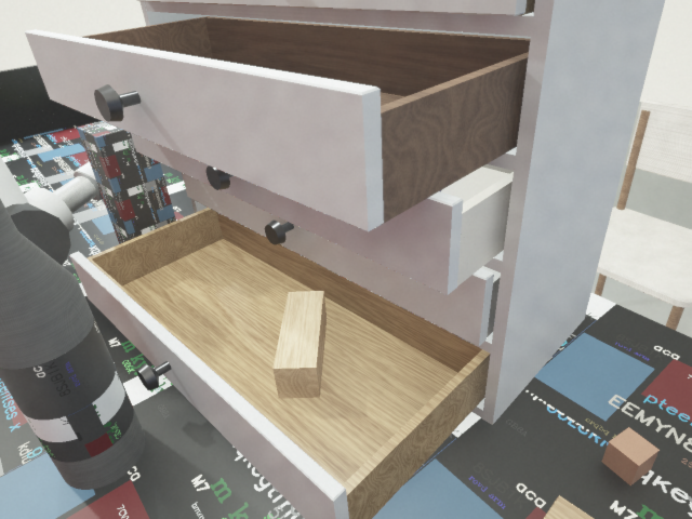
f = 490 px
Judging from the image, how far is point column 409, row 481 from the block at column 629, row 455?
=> 18.2 cm
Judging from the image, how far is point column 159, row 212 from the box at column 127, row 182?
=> 6.7 cm
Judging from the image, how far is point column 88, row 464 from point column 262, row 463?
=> 15.3 cm
